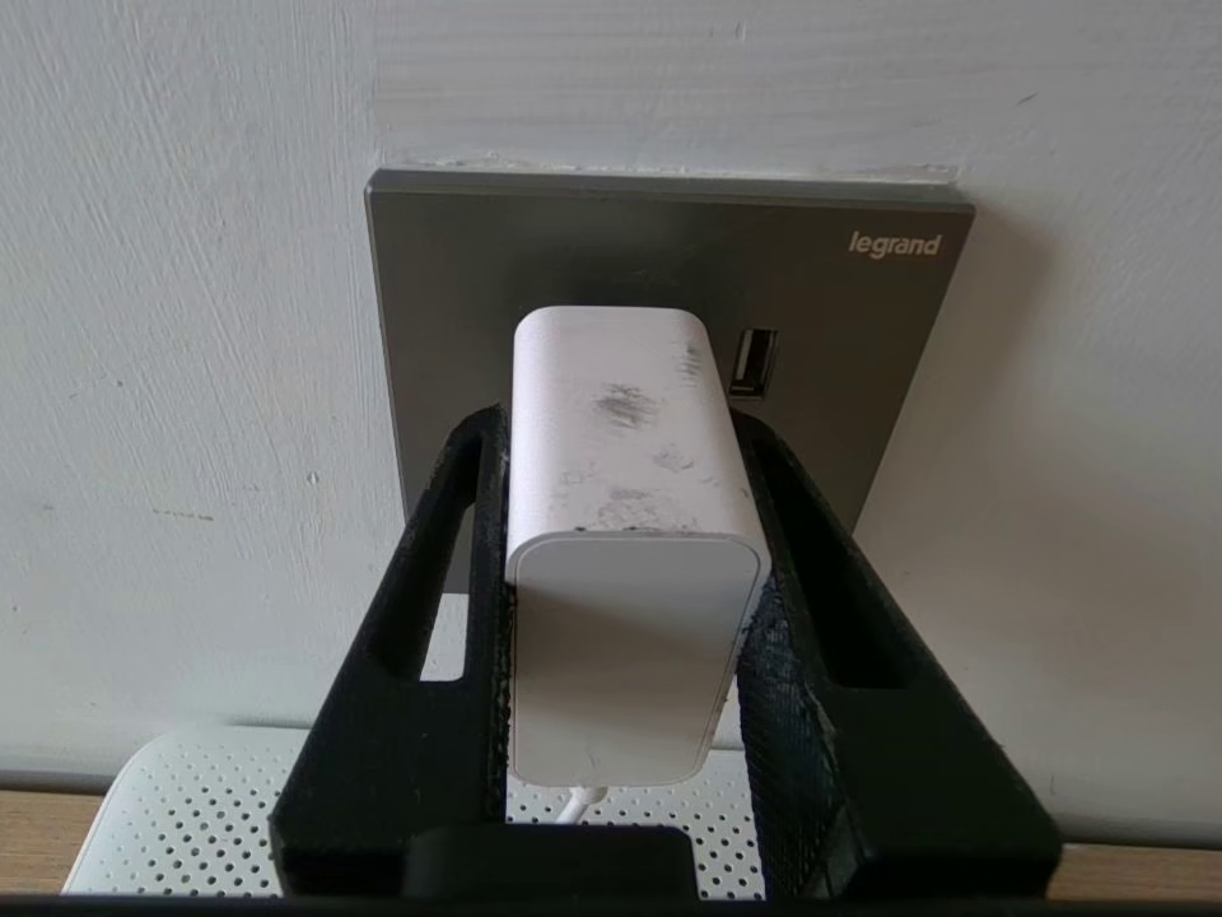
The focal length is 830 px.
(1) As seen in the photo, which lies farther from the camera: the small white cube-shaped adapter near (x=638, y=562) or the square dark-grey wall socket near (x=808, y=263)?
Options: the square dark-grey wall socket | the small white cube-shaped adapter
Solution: the square dark-grey wall socket
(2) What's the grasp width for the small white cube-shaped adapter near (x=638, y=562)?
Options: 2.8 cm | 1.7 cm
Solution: 2.8 cm
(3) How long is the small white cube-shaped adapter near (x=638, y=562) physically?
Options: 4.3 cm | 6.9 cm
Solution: 6.9 cm
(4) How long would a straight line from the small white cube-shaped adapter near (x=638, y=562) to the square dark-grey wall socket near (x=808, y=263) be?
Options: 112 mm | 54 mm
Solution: 54 mm
